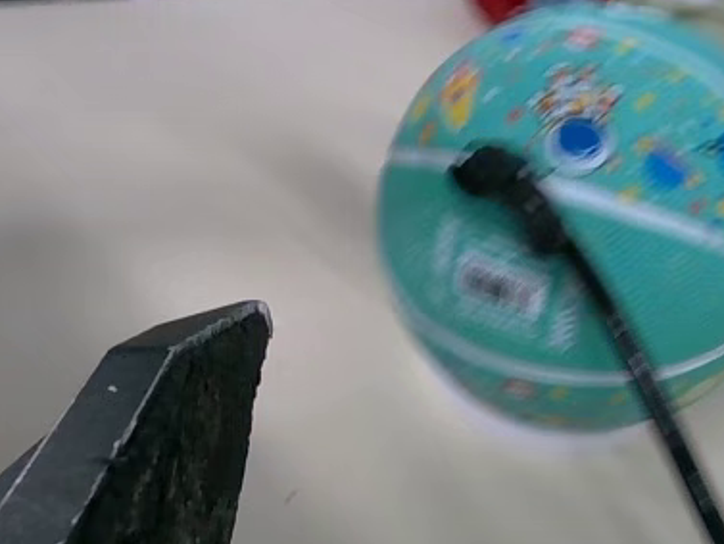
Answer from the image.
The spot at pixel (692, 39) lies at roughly 258 mm from the camera.
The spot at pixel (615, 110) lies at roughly 238 mm from the camera.
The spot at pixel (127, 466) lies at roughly 66 mm from the camera.
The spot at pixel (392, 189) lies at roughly 283 mm from the camera.
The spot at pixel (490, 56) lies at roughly 266 mm from the camera.
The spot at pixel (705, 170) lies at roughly 232 mm from the camera.
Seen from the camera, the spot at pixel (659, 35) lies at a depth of 255 mm.
